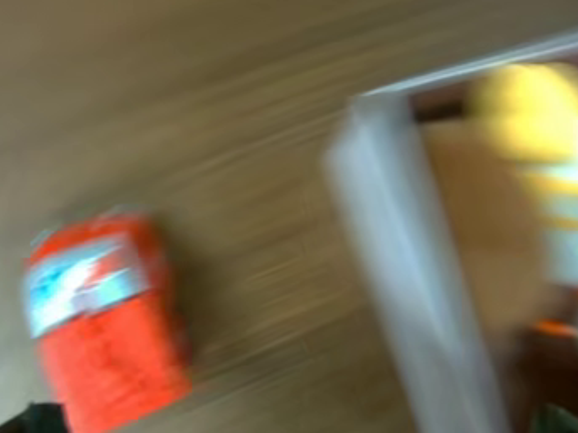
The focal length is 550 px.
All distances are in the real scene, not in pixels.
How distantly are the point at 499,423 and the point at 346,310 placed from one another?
11.1 cm

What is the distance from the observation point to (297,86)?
337 mm

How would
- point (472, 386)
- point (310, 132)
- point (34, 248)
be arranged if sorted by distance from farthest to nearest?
point (310, 132), point (34, 248), point (472, 386)

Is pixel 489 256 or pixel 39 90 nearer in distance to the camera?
pixel 489 256

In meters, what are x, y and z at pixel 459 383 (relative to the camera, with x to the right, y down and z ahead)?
(0.073, 0.071, 0.228)

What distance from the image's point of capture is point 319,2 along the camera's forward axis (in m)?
0.350

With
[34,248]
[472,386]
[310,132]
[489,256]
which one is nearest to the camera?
[472,386]

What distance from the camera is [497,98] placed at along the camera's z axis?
0.837 feet

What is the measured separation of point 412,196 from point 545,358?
10.9 centimetres

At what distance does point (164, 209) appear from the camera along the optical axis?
314 mm

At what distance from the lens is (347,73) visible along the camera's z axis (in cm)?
34.2

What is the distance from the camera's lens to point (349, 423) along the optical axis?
0.299 metres

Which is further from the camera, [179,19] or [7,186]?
[179,19]

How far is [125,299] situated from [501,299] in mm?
168

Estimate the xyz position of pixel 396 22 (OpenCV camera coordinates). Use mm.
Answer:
(69, -124, 352)

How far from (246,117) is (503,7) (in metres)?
0.188

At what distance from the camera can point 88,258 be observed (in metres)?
0.240

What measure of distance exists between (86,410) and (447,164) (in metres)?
0.190

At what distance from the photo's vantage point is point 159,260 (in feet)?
0.997

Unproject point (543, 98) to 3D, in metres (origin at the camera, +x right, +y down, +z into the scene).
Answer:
(0.116, -0.054, 0.247)

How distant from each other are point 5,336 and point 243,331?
0.126 meters

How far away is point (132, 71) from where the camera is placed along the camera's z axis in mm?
329

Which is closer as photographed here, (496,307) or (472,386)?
(472,386)
